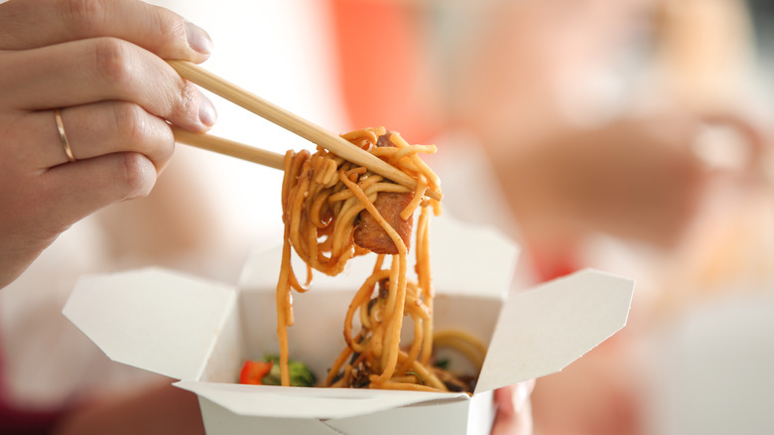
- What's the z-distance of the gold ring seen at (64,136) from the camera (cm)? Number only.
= 25.4
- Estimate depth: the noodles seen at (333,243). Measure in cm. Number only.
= 28.4
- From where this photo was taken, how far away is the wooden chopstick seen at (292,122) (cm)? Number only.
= 27.3
